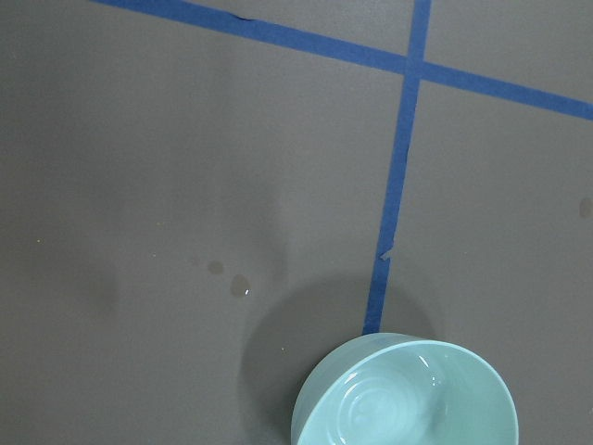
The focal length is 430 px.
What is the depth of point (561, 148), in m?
0.258
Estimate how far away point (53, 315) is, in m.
0.203
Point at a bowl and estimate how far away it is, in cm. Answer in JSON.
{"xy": [385, 388], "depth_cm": 24.2}
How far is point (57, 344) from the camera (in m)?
0.204
